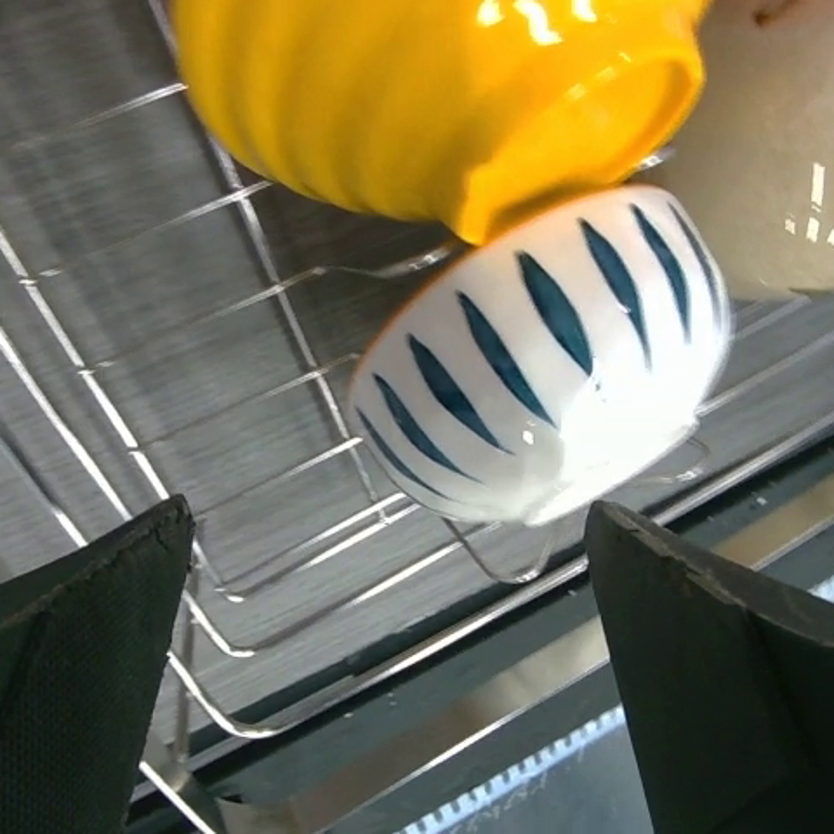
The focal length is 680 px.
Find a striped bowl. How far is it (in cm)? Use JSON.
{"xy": [556, 360], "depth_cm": 14.6}
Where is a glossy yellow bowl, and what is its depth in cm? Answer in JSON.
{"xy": [468, 113], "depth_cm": 11.3}
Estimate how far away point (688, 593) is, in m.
0.098
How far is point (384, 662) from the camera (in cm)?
33.1
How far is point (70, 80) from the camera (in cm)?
18.7
